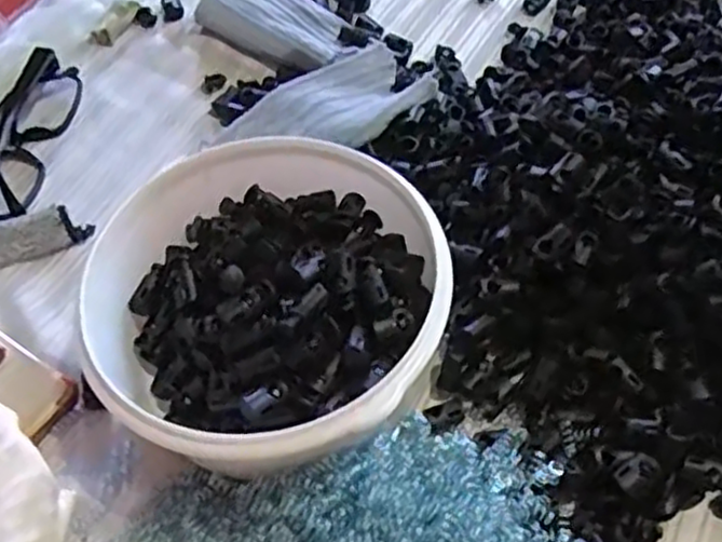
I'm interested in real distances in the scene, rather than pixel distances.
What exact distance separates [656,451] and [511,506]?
0.068 meters

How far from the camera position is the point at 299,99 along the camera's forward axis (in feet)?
1.510

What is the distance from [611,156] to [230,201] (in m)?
0.199

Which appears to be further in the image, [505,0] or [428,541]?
[505,0]

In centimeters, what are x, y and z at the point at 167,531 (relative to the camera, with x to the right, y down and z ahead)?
(-8.6, 11.7, 35.3)

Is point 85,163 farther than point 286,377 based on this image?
Yes

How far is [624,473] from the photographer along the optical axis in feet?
1.095

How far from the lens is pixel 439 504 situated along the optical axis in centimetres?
32.5

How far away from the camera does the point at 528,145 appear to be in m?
0.415

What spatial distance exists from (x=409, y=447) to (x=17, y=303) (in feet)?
0.808

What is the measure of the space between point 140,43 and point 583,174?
340 millimetres

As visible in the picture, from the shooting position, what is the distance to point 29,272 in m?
0.456

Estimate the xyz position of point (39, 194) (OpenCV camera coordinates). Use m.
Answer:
(-0.199, -0.047, 0.492)

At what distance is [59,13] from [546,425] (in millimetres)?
451

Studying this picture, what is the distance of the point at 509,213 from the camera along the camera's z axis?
0.397m

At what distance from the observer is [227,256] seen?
0.378 m

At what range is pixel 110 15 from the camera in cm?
57.6

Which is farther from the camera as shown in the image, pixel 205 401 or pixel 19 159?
pixel 19 159

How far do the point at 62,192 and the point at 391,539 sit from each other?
12.11 inches

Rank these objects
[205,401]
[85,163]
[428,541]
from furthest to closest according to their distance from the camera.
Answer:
[85,163]
[205,401]
[428,541]

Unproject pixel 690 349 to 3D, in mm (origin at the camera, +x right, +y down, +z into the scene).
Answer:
(151, 36, 352)

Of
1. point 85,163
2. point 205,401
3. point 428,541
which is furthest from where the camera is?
point 85,163

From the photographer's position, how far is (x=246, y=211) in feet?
1.330
